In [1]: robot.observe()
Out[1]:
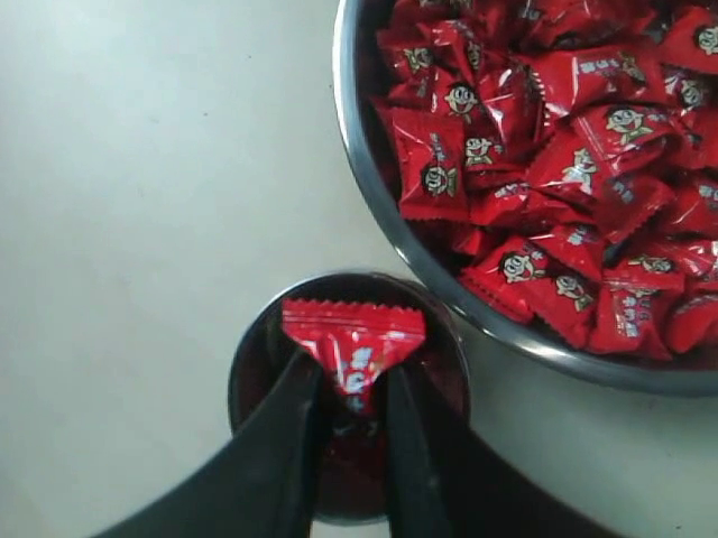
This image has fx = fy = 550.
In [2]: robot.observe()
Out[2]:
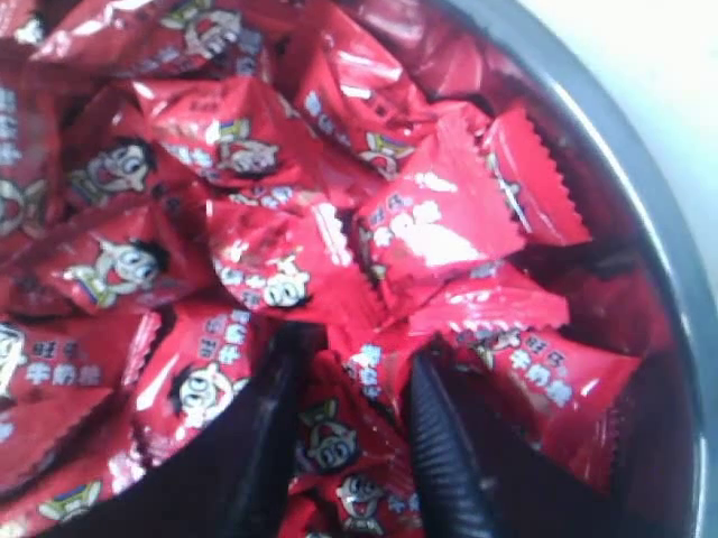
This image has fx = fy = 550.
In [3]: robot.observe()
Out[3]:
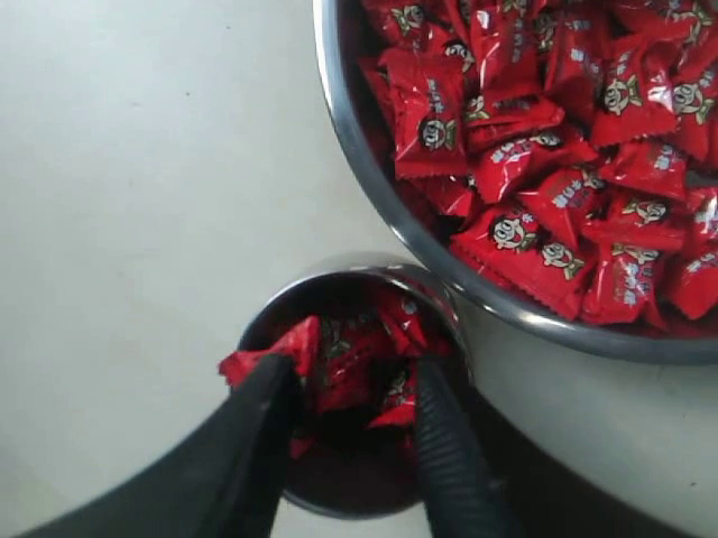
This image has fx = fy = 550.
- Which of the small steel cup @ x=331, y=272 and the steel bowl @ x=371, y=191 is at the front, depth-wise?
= small steel cup
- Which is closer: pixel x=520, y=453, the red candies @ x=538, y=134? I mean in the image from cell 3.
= pixel x=520, y=453
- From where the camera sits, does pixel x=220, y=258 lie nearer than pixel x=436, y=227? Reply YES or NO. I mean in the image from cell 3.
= NO.
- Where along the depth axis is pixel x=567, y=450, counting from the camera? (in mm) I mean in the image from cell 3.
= 216
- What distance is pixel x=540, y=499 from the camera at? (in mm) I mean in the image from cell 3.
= 67
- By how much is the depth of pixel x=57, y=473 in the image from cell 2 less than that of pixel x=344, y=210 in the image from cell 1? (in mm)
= 131
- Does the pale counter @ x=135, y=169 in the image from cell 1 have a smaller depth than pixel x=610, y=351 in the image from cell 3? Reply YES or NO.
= NO.
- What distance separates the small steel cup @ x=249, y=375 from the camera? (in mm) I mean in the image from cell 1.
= 157
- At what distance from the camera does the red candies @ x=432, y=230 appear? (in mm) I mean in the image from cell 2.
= 100
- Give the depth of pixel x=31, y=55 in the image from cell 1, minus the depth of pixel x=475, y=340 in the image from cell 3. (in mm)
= 40
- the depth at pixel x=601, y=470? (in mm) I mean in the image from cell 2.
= 128
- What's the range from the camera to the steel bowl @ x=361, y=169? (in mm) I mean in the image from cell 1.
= 198
